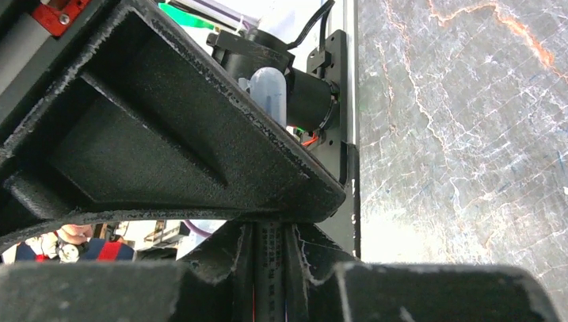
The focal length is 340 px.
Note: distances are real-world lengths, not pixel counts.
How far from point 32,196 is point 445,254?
0.798ft

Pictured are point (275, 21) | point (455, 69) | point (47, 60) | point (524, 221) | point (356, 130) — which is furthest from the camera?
point (275, 21)

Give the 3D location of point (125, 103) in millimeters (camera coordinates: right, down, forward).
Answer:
(-43, -16, 92)

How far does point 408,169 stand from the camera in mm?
288

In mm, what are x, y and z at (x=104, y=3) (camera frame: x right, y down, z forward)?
(-41, -36, 77)

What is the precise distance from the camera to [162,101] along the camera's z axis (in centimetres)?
9.6

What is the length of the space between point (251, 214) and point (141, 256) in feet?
3.342

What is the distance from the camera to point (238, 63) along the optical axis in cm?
30.7

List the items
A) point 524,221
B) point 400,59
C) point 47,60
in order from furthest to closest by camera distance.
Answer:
1. point 400,59
2. point 524,221
3. point 47,60

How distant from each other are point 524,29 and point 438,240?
0.156m

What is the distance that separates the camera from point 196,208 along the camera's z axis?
0.346 ft

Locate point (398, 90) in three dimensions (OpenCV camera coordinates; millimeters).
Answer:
(107, -65, 321)

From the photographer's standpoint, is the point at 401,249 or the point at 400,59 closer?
the point at 401,249

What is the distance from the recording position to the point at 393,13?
1.161ft

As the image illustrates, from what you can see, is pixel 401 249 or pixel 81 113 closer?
pixel 81 113

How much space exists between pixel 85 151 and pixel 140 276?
0.080 m

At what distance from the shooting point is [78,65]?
8.1 cm

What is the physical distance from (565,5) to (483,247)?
16.0cm

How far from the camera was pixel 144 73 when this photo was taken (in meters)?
0.092

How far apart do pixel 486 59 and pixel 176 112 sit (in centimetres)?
24.5

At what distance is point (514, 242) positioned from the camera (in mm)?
207

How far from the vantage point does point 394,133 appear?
311 mm

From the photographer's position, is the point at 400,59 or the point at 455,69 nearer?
the point at 455,69
